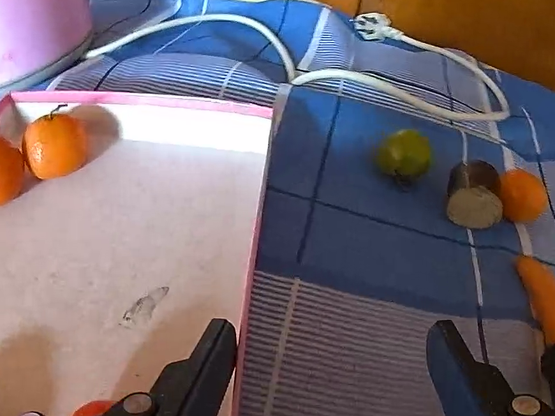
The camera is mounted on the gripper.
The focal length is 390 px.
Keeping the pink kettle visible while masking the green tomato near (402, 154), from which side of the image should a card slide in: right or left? Right
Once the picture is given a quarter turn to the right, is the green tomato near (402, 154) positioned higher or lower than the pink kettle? Lower
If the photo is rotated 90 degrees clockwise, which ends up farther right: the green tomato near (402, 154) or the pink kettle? The pink kettle
